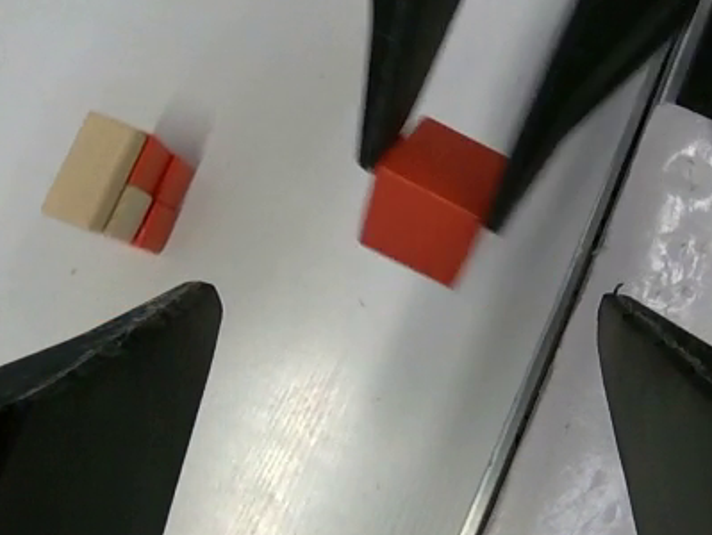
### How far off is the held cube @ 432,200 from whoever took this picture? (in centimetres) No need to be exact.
17 centimetres.

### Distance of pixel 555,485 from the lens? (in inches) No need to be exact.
Roughly 16 inches.

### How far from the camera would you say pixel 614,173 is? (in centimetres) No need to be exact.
Depth: 44 centimetres.

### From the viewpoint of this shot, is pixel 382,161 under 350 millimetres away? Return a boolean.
True

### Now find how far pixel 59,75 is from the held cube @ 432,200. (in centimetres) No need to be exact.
38 centimetres

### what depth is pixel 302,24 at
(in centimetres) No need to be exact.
47 centimetres or so.

